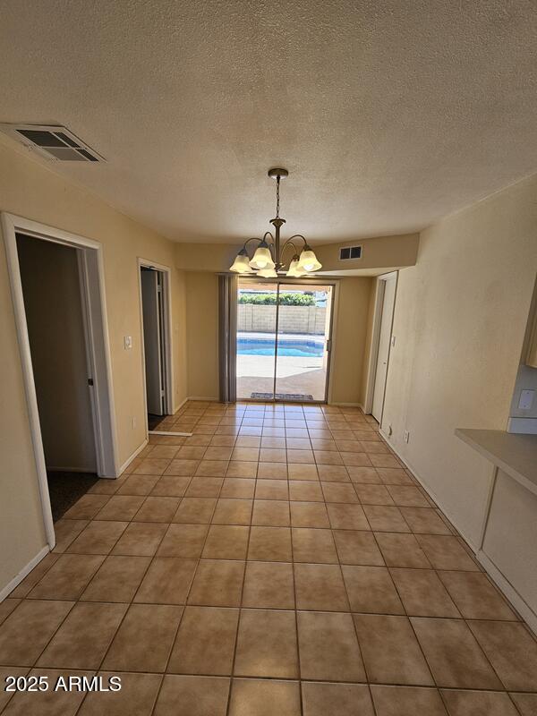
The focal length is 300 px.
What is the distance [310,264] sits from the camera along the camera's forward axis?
6.82 feet

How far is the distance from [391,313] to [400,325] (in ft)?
1.45

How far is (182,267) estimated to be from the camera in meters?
4.40

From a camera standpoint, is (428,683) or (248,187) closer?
(428,683)

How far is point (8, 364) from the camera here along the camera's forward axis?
1687 mm

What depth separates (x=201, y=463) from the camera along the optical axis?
10.5 feet

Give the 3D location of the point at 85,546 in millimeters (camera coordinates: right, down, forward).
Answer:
(-1284, 1322, 2088)

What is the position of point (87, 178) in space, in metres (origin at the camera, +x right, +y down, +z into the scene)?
(-1.25, -1.24, 2.06)

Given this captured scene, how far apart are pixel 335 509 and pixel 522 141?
2.68 metres

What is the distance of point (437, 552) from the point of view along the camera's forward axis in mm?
2135

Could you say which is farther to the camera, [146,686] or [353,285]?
[353,285]

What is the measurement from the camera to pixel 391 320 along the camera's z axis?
403cm

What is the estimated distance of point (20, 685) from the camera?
4.40 feet

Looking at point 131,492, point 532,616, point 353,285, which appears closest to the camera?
point 532,616

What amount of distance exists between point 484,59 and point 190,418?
173 inches

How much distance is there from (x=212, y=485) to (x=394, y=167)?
2.86m

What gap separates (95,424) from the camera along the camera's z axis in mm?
2809

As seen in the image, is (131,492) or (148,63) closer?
(148,63)

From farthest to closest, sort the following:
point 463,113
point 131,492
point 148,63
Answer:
point 131,492
point 463,113
point 148,63

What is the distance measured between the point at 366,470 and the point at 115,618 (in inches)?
96.6

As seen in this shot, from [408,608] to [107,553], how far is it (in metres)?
1.94

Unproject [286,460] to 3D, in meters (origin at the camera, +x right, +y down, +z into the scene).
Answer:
(0.20, 1.14, 3.31)

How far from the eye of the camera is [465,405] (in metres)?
2.33
